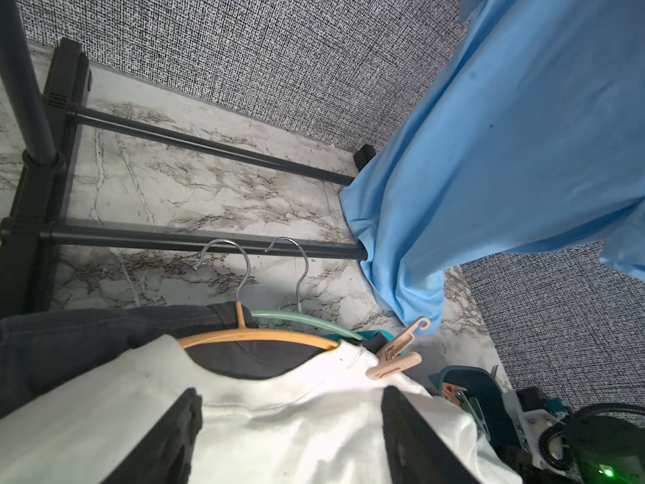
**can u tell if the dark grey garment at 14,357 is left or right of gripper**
Left for the dark grey garment at 14,357.

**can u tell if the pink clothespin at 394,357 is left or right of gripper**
Right for the pink clothespin at 394,357.

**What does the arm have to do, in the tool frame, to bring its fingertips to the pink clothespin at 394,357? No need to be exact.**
Move the gripper 11 cm right, 12 cm down and 13 cm forward.

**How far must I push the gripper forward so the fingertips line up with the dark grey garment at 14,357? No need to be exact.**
About 4 cm.

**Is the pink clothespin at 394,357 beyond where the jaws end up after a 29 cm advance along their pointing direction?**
no

